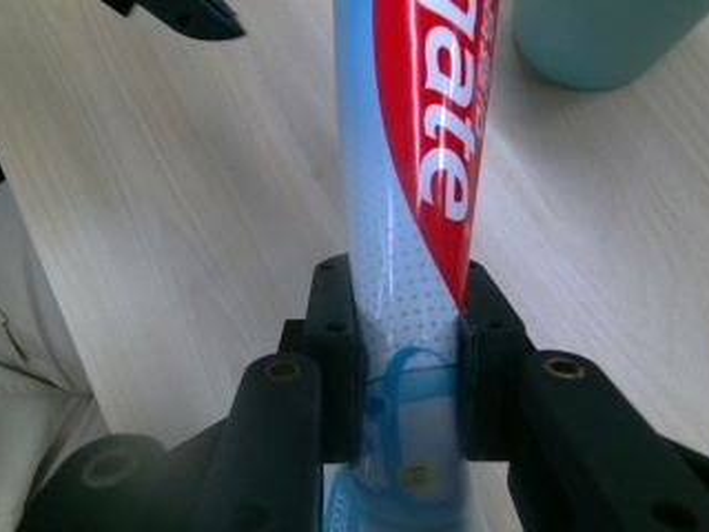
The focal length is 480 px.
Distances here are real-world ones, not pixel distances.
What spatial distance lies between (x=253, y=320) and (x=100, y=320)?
8.0 centimetres

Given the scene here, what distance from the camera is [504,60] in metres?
0.223

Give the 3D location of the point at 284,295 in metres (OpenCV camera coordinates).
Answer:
(-0.033, 0.014, 0.226)

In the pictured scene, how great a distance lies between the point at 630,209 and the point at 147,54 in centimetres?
25.3

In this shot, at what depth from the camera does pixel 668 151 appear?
8.11 inches

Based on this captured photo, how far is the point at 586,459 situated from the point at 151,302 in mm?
222

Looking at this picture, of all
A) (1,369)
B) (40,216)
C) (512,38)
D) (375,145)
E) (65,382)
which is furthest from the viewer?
(65,382)

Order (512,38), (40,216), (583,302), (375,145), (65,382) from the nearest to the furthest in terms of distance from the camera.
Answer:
(375,145)
(583,302)
(512,38)
(40,216)
(65,382)

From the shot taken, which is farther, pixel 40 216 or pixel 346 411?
pixel 40 216

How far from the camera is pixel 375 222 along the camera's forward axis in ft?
0.257

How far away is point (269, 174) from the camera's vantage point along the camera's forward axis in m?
0.237

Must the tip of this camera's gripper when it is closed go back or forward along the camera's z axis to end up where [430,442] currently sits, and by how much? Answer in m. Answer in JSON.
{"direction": "back", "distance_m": 0.032}

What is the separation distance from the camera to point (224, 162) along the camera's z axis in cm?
24.1

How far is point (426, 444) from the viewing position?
8.0cm

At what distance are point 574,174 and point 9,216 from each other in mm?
369

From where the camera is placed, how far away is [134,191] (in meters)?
0.247

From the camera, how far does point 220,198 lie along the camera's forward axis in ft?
0.784

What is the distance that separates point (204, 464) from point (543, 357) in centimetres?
5.2

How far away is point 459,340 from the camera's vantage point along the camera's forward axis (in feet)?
0.265

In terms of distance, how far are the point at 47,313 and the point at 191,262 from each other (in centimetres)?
17.0

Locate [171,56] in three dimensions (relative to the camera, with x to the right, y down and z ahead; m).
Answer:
(-0.098, -0.112, 0.255)

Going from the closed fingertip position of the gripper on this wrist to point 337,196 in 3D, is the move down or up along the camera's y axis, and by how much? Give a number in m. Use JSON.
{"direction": "up", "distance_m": 0.040}

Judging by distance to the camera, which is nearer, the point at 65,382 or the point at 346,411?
the point at 346,411

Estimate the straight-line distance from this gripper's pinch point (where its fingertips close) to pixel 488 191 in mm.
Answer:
123

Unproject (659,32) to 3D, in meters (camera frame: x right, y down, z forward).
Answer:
(0.105, -0.081, 0.165)

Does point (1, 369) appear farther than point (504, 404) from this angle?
Yes

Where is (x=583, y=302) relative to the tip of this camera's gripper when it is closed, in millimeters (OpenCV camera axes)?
(89, 9, 91)
